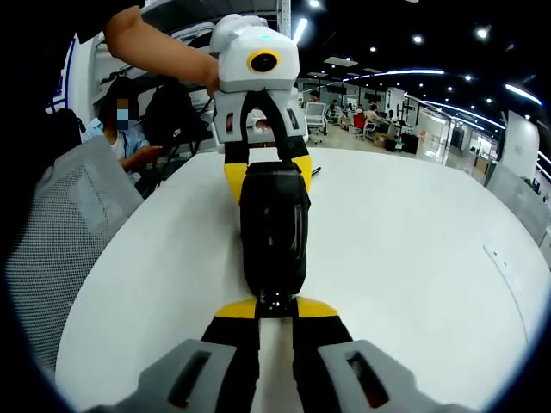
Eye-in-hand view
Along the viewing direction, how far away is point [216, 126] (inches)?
6.1
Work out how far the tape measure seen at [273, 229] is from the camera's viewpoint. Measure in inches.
4.3
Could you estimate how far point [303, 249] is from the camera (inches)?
4.4
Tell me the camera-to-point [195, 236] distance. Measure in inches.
7.6
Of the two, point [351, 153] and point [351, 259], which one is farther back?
point [351, 153]
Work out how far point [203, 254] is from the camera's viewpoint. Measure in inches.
6.7
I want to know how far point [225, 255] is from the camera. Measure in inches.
6.7
